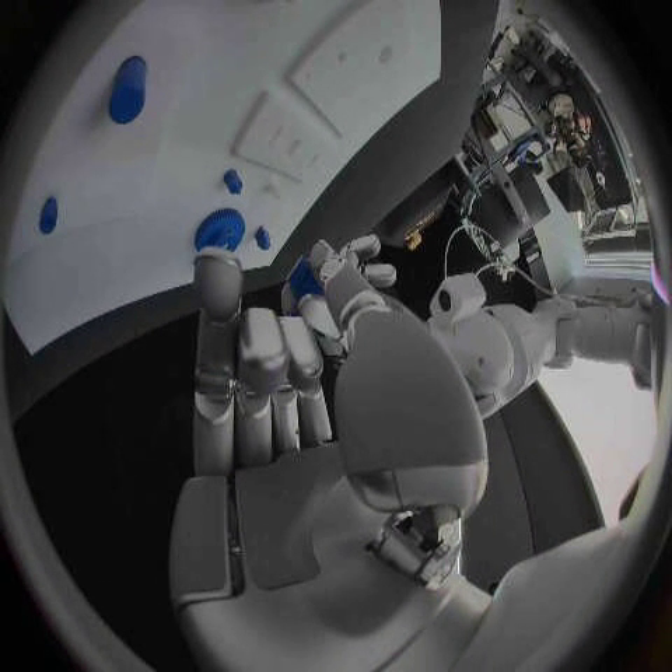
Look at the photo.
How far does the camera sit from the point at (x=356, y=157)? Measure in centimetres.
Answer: roughly 23 centimetres
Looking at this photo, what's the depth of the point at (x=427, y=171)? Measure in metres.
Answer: roughly 0.41 metres
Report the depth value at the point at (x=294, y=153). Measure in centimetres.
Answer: roughly 15 centimetres
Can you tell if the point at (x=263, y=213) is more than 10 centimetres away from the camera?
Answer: yes
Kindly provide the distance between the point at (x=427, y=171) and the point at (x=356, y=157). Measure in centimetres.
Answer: roughly 34 centimetres
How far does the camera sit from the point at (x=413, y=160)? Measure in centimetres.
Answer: roughly 32 centimetres
